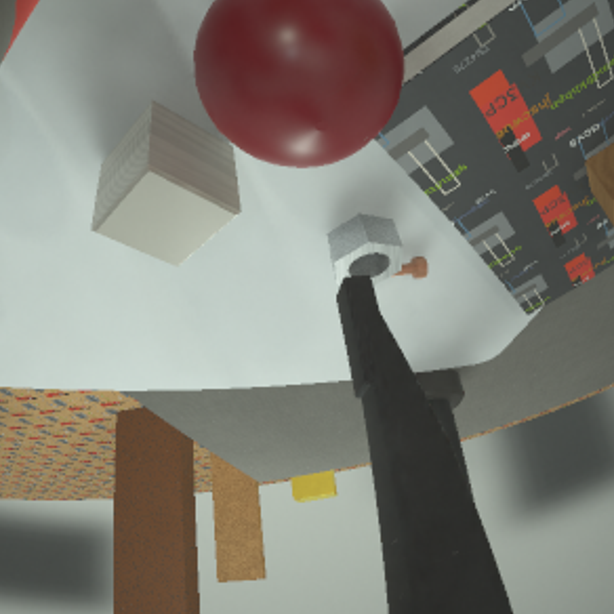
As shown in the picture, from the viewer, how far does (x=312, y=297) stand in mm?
273

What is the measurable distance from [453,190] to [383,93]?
0.318ft

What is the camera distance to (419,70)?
5.75 inches

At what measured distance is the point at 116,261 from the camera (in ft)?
0.719

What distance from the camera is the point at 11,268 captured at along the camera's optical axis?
210 millimetres

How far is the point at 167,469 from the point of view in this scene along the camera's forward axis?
7.270 feet

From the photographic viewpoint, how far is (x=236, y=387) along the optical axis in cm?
36.6

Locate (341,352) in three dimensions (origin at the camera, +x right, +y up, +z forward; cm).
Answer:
(2.4, -3.1, 34.1)

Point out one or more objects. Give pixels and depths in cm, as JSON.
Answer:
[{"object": "book", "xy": [564, 95], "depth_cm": 15.9}, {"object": "nut", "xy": [364, 240], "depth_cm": 21.3}, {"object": "ball", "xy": [299, 64], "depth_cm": 9.5}, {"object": "cube", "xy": [167, 188], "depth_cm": 13.9}]

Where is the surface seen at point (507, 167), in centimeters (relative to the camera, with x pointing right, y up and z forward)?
(8.5, 5.4, 18.8)

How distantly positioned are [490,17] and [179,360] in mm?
265

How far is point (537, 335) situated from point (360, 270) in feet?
0.787

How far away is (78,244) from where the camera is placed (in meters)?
0.205

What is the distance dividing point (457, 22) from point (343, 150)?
7.4cm

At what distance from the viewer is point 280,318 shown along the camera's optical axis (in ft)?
0.943
